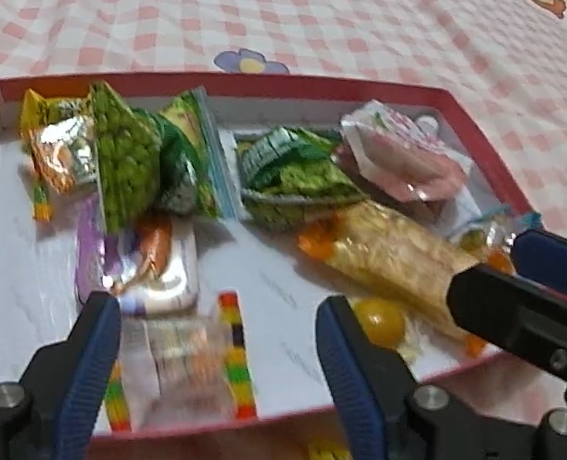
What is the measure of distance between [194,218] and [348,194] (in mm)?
70

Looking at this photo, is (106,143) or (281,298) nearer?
(106,143)

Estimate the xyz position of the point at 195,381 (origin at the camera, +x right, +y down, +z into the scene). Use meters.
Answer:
(-0.028, 0.052, 0.152)

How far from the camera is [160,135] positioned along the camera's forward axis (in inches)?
6.69

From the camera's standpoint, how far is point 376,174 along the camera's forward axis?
23.3cm

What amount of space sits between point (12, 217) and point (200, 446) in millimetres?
127

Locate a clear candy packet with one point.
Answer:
(177,355)

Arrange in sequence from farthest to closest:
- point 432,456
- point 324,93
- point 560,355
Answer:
point 324,93 > point 560,355 > point 432,456

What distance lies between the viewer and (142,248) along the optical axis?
0.586 ft

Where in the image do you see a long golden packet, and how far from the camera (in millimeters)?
[389,255], 209 millimeters

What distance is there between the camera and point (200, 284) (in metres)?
0.20

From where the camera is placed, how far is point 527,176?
314 millimetres

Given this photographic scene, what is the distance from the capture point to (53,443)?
68mm

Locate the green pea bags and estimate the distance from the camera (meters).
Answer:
(150, 158), 0.167 meters

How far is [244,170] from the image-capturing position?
226mm

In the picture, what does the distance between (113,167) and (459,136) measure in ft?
0.73

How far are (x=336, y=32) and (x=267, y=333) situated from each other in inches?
11.06

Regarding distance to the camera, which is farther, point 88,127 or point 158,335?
point 88,127

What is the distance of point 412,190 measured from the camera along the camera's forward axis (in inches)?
8.96

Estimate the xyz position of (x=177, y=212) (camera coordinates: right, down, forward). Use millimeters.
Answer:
(-44, -7, 192)
